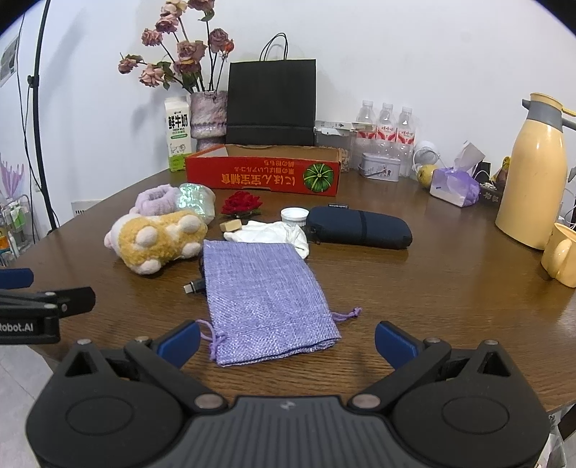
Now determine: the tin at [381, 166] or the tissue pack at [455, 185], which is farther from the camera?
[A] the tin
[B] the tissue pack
A
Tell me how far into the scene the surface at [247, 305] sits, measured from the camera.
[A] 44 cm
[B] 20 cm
B
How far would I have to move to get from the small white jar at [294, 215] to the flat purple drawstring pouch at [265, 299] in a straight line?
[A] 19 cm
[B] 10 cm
A
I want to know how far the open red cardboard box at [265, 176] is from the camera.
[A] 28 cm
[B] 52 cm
B
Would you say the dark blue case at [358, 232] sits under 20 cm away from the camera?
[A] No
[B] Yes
A
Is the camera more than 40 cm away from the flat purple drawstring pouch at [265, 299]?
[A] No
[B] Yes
A
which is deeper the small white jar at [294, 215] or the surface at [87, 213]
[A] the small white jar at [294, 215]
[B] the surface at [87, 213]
B
